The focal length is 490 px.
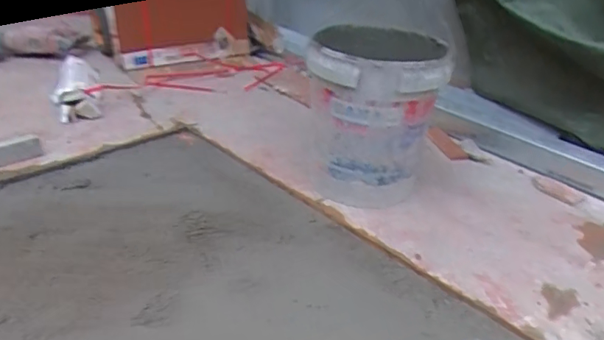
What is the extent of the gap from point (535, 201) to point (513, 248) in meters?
0.275

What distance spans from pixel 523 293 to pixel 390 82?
1.592ft

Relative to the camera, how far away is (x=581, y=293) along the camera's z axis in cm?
95.9

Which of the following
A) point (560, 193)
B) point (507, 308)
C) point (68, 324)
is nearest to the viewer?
point (68, 324)

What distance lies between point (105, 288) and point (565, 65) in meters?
1.255

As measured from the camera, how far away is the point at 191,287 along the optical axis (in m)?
0.900

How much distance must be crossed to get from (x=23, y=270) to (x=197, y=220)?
1.124 ft

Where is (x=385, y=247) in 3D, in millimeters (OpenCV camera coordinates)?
(175, 163, 1037)

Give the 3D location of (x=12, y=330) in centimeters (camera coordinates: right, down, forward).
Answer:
(-47.2, 26.2, 80.7)

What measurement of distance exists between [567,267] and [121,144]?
1.204m

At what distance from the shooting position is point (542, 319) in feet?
2.903

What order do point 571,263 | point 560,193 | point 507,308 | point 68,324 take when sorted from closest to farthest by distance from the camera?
1. point 68,324
2. point 507,308
3. point 571,263
4. point 560,193

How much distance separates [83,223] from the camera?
1.094 m

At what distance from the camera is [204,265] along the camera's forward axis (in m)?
0.956

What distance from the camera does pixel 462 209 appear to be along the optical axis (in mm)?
1167

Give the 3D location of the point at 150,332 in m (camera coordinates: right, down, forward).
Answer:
(-0.252, 0.271, 0.823)

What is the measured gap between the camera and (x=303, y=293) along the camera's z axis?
89.5 cm

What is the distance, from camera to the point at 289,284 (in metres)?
0.914

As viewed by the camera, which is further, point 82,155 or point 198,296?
point 82,155

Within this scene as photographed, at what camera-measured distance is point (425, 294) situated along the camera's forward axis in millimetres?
948

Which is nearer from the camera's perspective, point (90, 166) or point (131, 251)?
point (131, 251)

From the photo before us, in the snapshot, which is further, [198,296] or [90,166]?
[90,166]

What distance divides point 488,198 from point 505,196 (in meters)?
0.059
